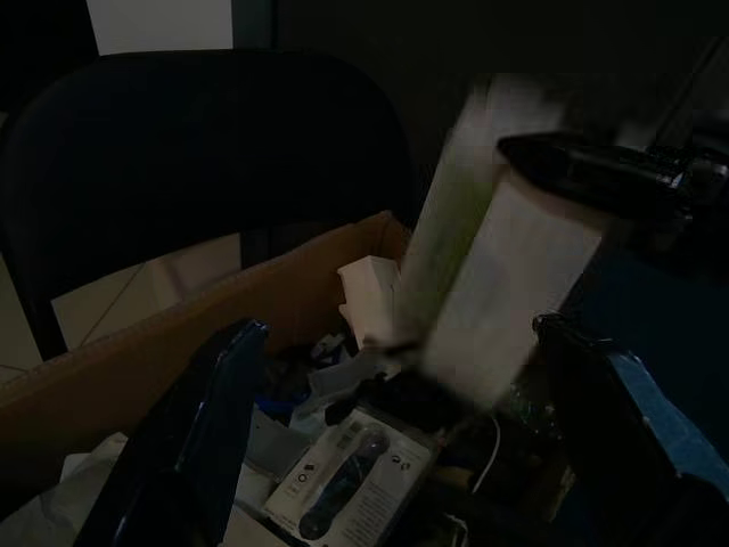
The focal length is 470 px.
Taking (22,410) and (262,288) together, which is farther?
(262,288)

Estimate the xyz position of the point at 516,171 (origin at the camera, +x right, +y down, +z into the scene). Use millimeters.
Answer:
(70, -47, 222)

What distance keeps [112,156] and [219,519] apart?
0.41m

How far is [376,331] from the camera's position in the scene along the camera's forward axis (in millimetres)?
468

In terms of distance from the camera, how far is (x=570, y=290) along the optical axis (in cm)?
23.4

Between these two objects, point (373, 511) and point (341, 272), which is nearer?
point (373, 511)

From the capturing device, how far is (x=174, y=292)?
2.242 feet

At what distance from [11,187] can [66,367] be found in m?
0.16

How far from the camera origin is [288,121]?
1.577 feet

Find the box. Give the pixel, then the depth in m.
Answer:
(172,331), 0.373 m

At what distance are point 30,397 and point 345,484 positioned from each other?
0.760 feet

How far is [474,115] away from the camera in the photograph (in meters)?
0.24

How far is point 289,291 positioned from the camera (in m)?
0.46

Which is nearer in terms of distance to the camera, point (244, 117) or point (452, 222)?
point (452, 222)

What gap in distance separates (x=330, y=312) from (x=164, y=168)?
0.22 meters

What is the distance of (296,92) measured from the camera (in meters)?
0.48

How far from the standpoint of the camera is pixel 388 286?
1.614ft

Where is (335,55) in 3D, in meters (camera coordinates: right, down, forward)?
(-0.040, -0.256, 0.550)
